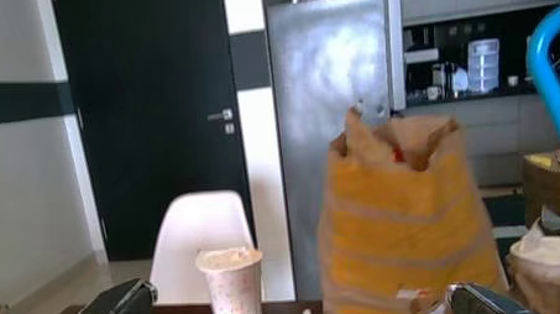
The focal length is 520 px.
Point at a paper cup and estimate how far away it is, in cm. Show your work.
Position in the image: (231, 271)
Endpoints: (210, 297), (260, 280)
Size in pixels = √((260 − 210)² + (297 − 280)²) = 53 px
True size ≈ 6.6 cm
Distance = focal length × true size / size in pixels = 520 × 6.6 / 53 = 64.8 cm
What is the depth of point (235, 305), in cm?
64.6
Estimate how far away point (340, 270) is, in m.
0.474
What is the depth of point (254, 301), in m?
0.654
